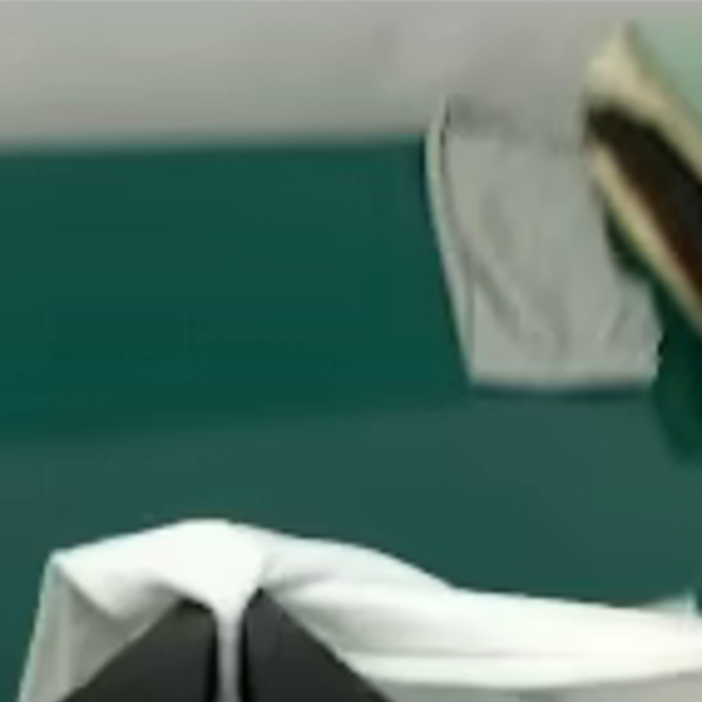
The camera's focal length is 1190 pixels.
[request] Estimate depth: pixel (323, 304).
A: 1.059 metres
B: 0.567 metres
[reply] B: 0.567 metres
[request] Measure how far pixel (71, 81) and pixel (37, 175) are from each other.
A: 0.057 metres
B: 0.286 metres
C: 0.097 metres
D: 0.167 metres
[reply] A: 0.057 metres
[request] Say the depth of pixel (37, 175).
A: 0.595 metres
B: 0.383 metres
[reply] A: 0.595 metres
